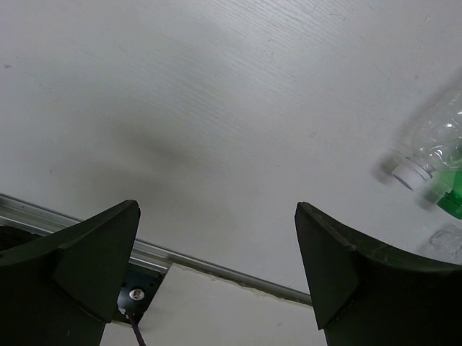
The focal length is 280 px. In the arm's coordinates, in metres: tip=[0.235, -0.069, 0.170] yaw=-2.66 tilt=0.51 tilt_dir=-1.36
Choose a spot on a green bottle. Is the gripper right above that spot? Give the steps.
Green bottle: pixel (450, 203)
Going straight down, the gripper lands at: (199, 133)
Gap right in the image ≈ 0.286 m
Gap up in the image ≈ -0.084 m
Image right, in the arm's axes = (cos(yaw), sin(yaw)) = (cos(-2.66), sin(-2.66)) = (-0.886, -0.463)
Image up, in the arm's axes = (-sin(yaw), cos(yaw)) = (0.463, -0.886)
Move = gap right × image right + gap up × image up = 0.286 × (-0.886, -0.463) + (-0.084) × (0.463, -0.886) = (-0.292, -0.058) m
Goal = tip + move = (0.235, -0.069) + (-0.292, -0.058) = (-0.057, -0.127) m
Distance to move = √((-0.292)² + (-0.058)²) = 0.298 m
Lined up (within 0.02 m)? 0.298 ≥ 0.02, so no
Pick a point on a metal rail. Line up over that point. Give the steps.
Metal rail: pixel (19, 214)
Going straight down, the gripper lands at: (199, 133)
Gap right in the image ≈ -0.204 m
Gap up in the image ≈ -0.088 m
Image right, in the arm's axes = (cos(yaw), sin(yaw)) = (cos(-2.66), sin(-2.66)) = (-0.886, -0.463)
Image up, in the arm's axes = (-sin(yaw), cos(yaw)) = (0.463, -0.886)
Move = gap right × image right + gap up × image up = -0.204 × (-0.886, -0.463) + (-0.088) × (0.463, -0.886) = (0.140, 0.172) m
Goal = tip + move = (0.235, -0.069) + (0.140, 0.172) = (0.375, 0.103) m
Distance to move = √(0.140² + 0.172²) = 0.222 m
Lined up to begin with (within 0.02 m)? 0.222 ≥ 0.02, so no
